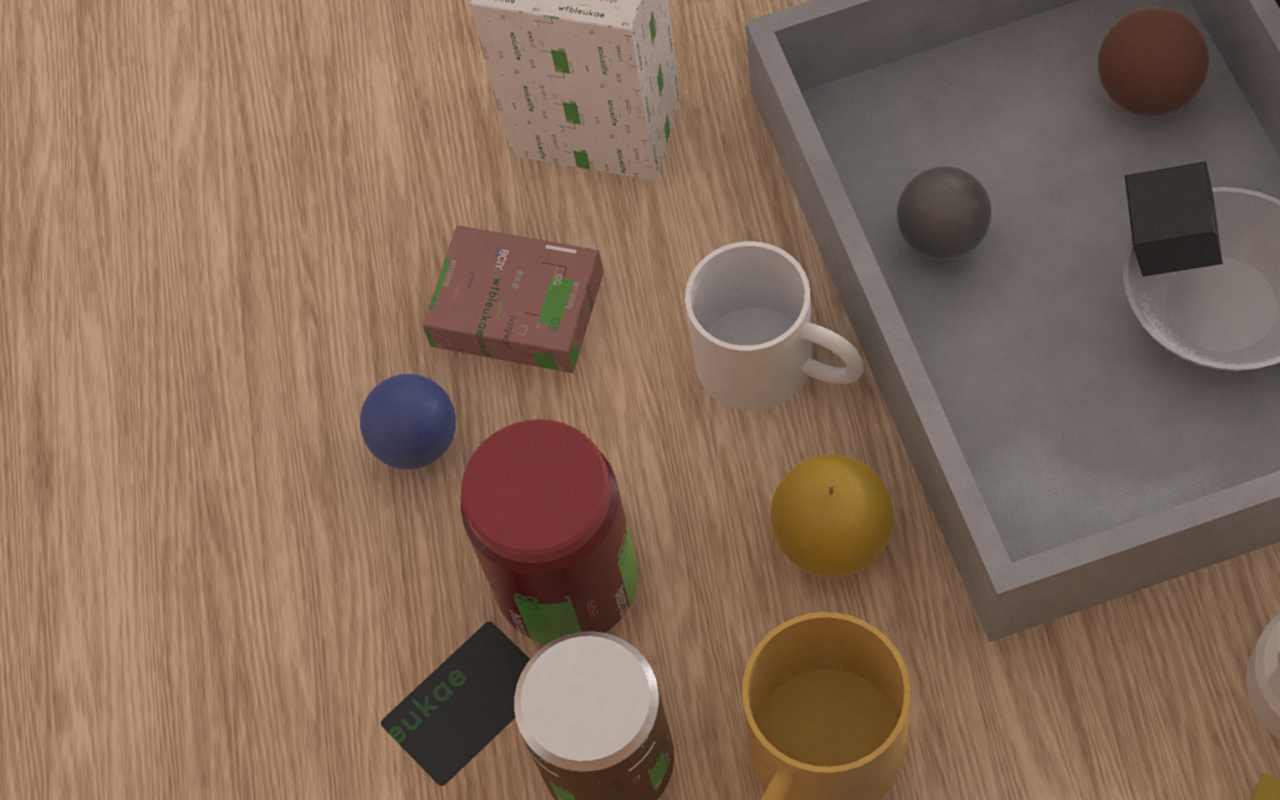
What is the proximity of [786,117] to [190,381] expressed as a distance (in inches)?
15.79

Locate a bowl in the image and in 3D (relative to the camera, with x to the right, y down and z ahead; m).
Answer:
(1221, 296), at (0.347, -0.062, 1.224)

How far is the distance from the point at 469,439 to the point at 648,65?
24.8 cm

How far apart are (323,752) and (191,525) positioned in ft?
0.55

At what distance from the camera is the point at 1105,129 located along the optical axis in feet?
4.23

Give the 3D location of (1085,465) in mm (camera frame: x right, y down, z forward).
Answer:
(258, 38, 1188)

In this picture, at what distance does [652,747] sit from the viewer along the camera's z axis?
3.460ft

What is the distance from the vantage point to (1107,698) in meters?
1.13

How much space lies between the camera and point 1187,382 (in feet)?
3.96

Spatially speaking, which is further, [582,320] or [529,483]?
[582,320]

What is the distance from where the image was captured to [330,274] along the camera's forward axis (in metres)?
1.30

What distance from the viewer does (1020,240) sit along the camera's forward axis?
1.26 metres

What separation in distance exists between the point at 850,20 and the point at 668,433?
0.28 meters

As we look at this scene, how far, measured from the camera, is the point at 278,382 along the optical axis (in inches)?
49.86

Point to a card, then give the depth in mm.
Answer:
(460, 704), 1161 mm

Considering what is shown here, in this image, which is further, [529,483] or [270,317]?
[270,317]

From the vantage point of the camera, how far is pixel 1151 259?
1178 mm

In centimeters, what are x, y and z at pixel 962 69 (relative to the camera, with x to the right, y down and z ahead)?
(20.7, -21.2, 131.8)
